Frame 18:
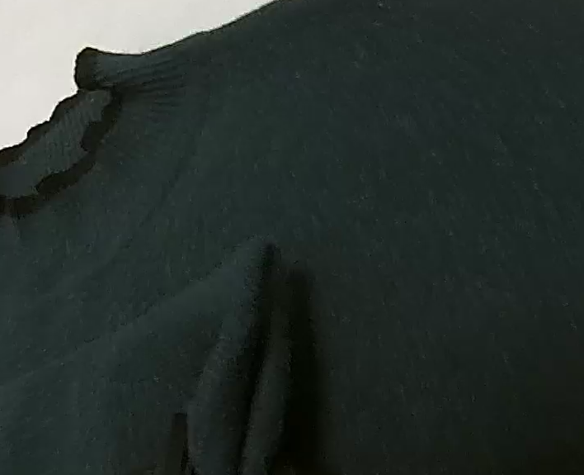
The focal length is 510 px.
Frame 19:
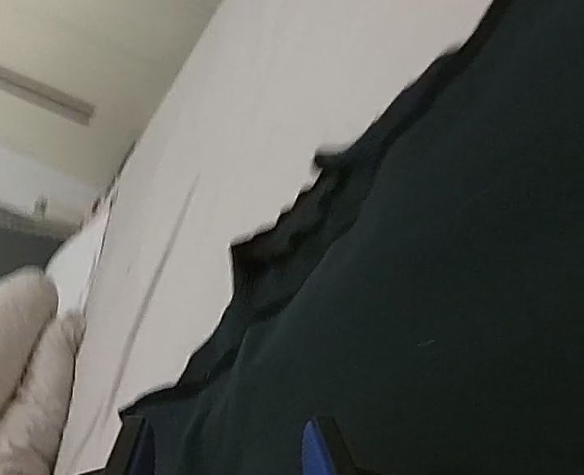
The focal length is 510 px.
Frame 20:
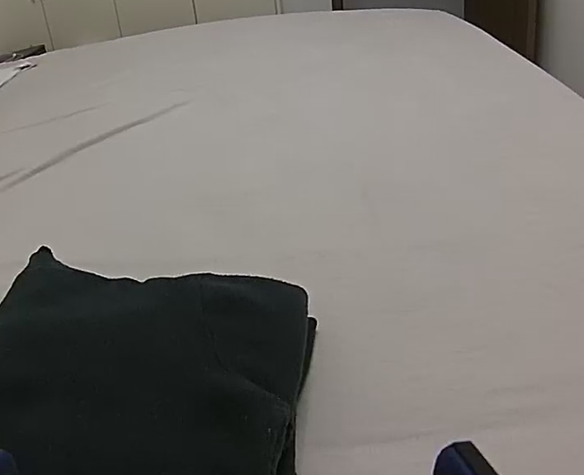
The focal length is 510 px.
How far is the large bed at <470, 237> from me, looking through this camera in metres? 0.548
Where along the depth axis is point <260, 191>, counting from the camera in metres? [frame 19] 0.558
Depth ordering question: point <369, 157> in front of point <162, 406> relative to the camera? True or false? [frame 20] False
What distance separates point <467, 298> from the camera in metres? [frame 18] 0.113
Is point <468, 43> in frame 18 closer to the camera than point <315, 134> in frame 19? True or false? True
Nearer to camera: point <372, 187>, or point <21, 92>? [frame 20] point <372, 187>
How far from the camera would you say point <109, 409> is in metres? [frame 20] 0.346
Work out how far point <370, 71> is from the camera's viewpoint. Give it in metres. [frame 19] 0.441
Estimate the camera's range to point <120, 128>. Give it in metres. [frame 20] 0.909
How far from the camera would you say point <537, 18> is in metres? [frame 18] 0.126
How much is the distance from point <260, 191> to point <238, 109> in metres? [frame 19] 0.263
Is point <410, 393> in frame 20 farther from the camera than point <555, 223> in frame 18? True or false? True
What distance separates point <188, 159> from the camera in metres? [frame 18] 0.172
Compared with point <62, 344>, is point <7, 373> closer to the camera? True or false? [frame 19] True
